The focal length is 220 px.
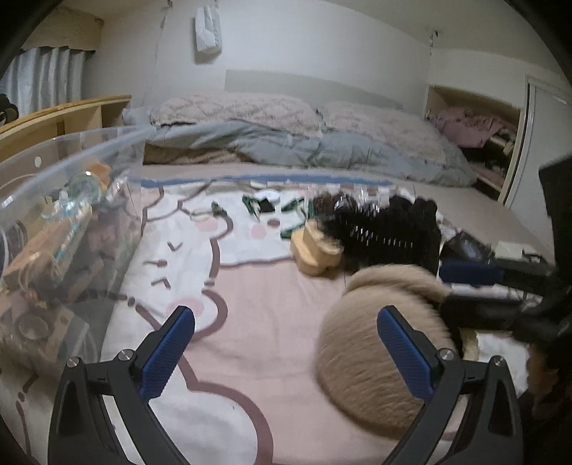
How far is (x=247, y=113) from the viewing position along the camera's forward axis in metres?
0.698

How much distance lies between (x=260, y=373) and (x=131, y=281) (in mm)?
216

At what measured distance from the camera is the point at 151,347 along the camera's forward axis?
71 mm

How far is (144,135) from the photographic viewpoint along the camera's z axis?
23.1cm

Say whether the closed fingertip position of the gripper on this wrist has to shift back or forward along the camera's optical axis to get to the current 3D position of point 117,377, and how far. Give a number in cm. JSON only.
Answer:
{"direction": "back", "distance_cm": 8.2}

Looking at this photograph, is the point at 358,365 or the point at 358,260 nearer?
the point at 358,365

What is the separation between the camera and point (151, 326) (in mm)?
200

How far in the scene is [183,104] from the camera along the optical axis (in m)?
0.649

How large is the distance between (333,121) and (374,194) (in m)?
0.471

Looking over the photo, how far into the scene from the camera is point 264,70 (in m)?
0.903

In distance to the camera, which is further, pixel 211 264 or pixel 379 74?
pixel 379 74

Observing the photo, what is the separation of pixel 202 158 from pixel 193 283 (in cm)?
59.9

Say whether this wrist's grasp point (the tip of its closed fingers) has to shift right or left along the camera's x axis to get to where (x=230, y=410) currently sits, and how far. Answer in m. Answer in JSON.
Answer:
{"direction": "left", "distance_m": 0.044}

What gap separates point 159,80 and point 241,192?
39.98 inches

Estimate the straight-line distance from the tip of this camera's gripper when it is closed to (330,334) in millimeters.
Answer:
56

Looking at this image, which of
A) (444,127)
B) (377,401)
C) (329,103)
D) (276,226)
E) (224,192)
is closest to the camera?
(377,401)

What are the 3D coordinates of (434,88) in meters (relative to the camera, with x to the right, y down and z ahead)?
(1.106, -1.146, 1.003)

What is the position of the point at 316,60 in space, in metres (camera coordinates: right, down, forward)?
(0.187, -1.045, 0.902)

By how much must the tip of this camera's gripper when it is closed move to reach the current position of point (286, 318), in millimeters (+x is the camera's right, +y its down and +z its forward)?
(4, 46, 104)

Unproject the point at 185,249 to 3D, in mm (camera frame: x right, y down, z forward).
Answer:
(-156, 7, 325)

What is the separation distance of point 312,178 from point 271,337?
48.8cm

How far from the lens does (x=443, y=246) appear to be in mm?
336

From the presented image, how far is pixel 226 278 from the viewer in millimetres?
281

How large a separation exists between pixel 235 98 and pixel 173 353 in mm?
928

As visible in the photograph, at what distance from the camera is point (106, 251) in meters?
0.202

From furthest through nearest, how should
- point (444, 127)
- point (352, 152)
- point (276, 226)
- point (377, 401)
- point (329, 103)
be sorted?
1. point (444, 127)
2. point (329, 103)
3. point (352, 152)
4. point (276, 226)
5. point (377, 401)

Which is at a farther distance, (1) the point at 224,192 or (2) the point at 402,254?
(1) the point at 224,192
